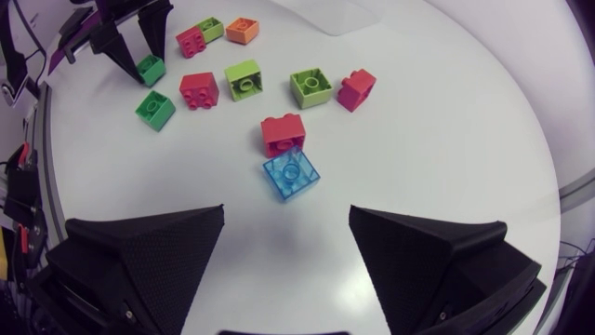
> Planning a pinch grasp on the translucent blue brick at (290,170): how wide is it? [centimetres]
3.1 centimetres.
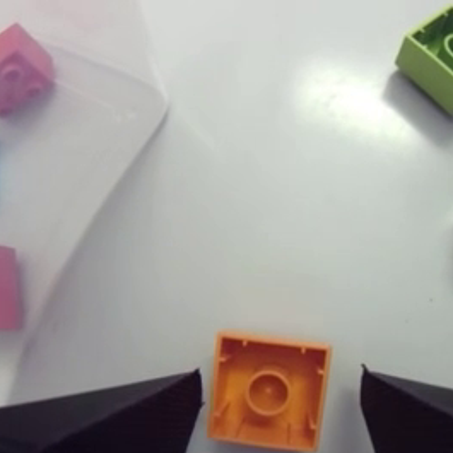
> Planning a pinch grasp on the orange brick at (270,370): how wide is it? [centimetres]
3.2 centimetres.
